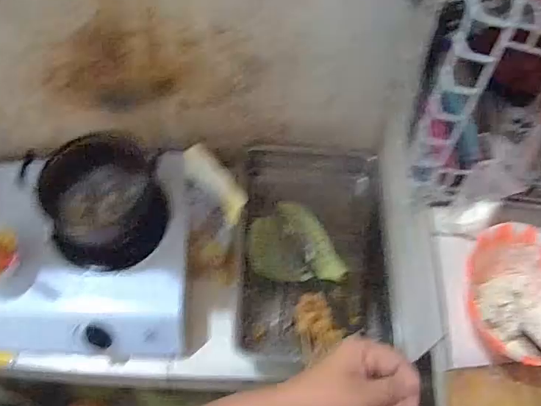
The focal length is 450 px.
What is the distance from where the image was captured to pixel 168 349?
70.8 centimetres

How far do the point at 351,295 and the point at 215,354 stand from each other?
0.839 ft

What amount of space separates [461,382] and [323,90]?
511 millimetres

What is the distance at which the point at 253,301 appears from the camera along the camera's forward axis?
2.521ft

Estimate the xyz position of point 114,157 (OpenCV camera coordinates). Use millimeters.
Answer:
(-263, -83, 742)

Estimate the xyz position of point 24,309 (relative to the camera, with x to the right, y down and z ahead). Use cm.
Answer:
(-42.2, 17.1, 67.8)

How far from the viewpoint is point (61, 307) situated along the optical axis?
0.684 metres

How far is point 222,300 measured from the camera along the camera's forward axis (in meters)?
0.754

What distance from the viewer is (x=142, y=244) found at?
720mm

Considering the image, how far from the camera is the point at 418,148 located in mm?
580

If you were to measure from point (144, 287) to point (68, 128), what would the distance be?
0.376 m

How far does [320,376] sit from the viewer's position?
311 millimetres

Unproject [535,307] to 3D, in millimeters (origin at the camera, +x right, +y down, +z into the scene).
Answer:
(364, 125, 528)

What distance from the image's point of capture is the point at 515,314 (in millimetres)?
517

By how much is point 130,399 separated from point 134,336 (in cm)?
50.0

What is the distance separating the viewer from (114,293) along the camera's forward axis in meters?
0.692
